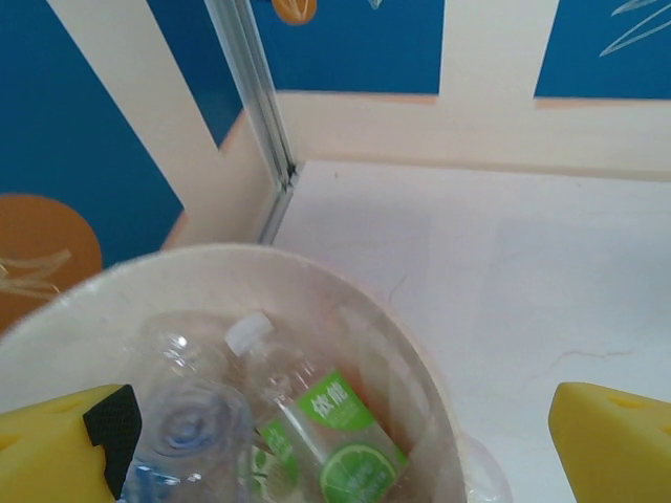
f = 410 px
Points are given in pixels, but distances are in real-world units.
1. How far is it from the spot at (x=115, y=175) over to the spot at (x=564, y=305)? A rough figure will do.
52 cm
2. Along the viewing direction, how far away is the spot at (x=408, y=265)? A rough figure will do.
57 cm
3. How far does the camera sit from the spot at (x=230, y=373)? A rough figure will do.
29 cm
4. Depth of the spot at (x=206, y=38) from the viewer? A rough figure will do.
51 cm
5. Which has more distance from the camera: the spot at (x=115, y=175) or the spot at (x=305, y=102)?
the spot at (x=305, y=102)
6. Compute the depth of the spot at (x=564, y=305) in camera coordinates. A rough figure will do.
50 cm
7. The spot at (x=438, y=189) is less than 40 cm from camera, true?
no
